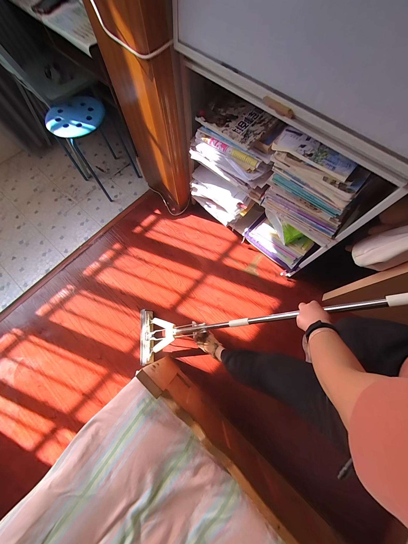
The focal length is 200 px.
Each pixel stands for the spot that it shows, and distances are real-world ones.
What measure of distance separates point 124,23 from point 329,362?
106.8cm

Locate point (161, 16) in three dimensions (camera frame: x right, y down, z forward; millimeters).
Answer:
(-132, -785, 610)

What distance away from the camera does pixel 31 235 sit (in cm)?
141.8

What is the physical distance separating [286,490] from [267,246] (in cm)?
106.0

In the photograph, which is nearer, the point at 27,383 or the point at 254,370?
the point at 254,370

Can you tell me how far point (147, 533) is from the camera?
1.766 ft

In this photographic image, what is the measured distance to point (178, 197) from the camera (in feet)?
4.352

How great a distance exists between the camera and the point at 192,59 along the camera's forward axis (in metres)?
0.619

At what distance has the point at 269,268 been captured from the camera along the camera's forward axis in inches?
49.81

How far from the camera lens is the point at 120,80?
838 mm

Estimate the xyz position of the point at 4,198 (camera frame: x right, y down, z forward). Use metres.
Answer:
(-1.555, -0.576, 1.547)

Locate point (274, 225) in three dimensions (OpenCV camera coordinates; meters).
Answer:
(0.387, -0.255, 1.087)

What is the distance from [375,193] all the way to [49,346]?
5.695ft

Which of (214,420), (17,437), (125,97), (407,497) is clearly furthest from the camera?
(17,437)

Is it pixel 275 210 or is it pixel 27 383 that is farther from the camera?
pixel 27 383

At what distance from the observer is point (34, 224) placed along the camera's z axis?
146.0cm

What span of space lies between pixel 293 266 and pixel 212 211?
580mm

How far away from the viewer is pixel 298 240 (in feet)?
3.468

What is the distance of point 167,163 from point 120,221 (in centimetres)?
56.6

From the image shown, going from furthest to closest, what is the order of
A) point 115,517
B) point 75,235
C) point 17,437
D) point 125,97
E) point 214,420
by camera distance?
point 75,235 > point 17,437 > point 125,97 > point 214,420 > point 115,517

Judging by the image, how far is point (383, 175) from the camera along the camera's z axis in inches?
20.09

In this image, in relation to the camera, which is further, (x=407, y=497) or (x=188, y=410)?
(x=188, y=410)

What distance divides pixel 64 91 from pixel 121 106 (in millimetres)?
430
